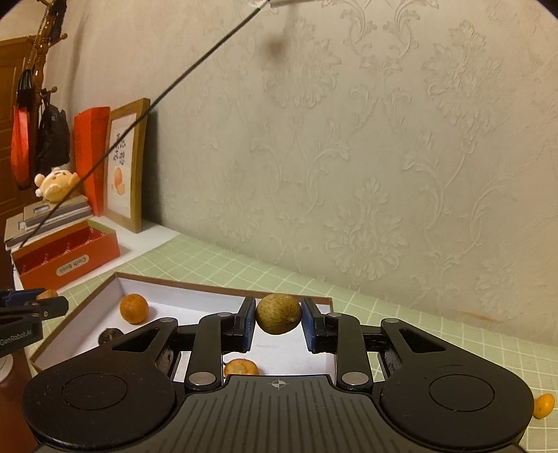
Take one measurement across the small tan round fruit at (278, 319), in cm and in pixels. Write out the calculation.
Actual size ≈ 2.2 cm
Edges: (278, 293), (278, 334)
Size in pixels = 334 − 293 = 41 px
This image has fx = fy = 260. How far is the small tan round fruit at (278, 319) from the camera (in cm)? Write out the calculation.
Depth = focal length × actual size ÷ size in pixels = 260 × 2.2 ÷ 41 = 14.0 cm
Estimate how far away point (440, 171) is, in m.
0.30
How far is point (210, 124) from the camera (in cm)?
48.4
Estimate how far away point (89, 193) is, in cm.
71.8
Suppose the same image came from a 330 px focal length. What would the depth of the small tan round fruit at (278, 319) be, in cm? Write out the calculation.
Depth = focal length × actual size ÷ size in pixels = 330 × 2.2 ÷ 41 = 17.7 cm
